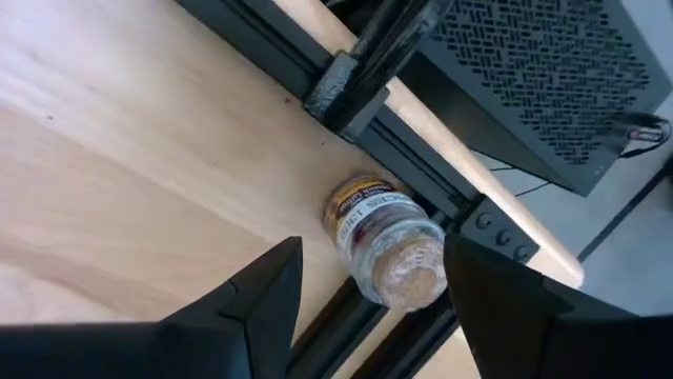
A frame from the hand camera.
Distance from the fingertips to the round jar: 21 millimetres.
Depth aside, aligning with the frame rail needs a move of 19 millimetres left and 55 millimetres up.
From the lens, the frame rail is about 123 millimetres away.
